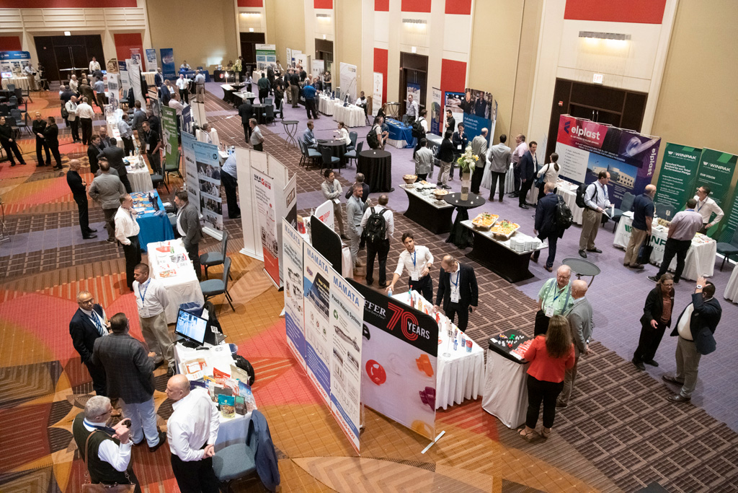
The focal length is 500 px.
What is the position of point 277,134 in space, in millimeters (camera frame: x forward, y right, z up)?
(17844, -3232, 3960)

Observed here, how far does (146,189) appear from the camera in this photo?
10.9m

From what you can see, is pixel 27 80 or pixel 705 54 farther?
pixel 27 80

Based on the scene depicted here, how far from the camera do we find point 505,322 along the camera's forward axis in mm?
7090

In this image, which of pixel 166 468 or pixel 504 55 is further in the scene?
pixel 504 55

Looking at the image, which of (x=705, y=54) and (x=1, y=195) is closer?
(x=705, y=54)

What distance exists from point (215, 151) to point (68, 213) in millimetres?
4811

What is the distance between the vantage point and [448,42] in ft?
52.4

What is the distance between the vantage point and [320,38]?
24312 mm

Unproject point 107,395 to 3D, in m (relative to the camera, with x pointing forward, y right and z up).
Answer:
(4.79, -2.48, -1.41)

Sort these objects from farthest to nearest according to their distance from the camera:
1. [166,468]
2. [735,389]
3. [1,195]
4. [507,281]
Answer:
[1,195] > [507,281] > [735,389] > [166,468]

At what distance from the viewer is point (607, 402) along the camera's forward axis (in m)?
5.71

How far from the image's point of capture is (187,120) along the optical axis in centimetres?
1321

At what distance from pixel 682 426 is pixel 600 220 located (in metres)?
4.42

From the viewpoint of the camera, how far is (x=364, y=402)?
5566 mm

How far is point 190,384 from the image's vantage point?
471 centimetres

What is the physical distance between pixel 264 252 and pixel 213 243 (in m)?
1.62

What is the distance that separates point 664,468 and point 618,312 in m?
2.94

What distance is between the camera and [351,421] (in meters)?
4.92

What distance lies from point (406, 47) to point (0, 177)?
527 inches

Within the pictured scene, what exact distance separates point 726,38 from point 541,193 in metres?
4.05

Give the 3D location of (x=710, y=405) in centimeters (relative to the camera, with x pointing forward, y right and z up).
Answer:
(568, 386, -179)

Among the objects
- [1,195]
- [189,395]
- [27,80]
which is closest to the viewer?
[189,395]
